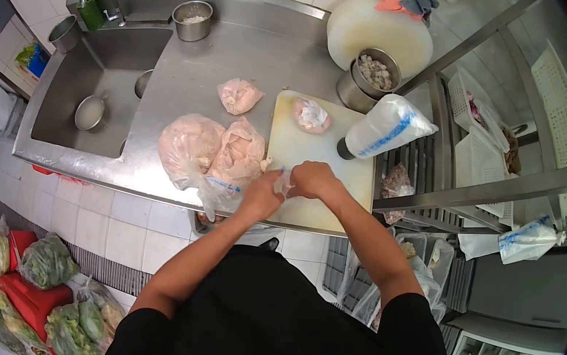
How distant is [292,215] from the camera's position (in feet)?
1.98

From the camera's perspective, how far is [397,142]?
0.45 metres

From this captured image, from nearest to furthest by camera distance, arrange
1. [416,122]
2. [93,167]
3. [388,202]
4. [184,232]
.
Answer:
[416,122], [93,167], [388,202], [184,232]

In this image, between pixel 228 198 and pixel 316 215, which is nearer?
pixel 228 198

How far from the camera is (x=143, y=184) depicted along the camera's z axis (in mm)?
539

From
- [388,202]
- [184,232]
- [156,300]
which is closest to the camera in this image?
[156,300]

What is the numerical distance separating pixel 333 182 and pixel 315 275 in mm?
1307

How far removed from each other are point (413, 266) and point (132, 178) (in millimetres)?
1632

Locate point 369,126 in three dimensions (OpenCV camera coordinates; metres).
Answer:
(0.195, -0.114, 0.472)

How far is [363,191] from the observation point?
0.66 metres

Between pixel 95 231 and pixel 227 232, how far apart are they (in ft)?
4.68

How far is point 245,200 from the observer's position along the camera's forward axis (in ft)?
1.49

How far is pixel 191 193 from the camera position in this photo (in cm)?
57.3

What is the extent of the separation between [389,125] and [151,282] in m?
0.54

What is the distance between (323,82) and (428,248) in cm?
152.5

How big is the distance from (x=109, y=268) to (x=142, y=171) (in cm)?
122.2

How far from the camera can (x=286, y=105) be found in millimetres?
657

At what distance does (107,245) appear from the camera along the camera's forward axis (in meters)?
1.15

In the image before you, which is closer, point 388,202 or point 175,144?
point 175,144

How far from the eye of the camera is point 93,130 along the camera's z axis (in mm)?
743

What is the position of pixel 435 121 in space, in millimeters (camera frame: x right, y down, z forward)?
(492, -180, 585)

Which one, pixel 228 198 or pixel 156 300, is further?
pixel 228 198

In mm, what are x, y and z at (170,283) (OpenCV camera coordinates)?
(-187, 178, 313)
